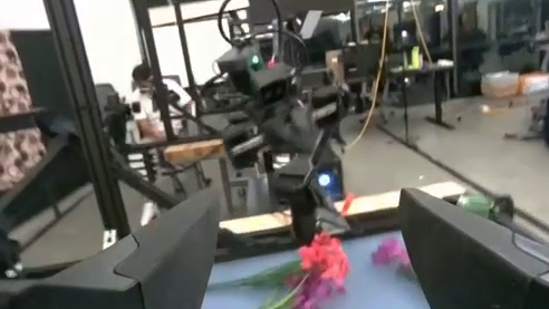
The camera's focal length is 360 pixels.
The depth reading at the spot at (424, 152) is 11.7 ft.
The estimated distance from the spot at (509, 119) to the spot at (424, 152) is 4.7 ft.
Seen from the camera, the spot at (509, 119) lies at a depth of 13.6 ft.
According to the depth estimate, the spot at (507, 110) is 14.7 ft from the camera.
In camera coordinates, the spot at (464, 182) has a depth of 9.2 ft.
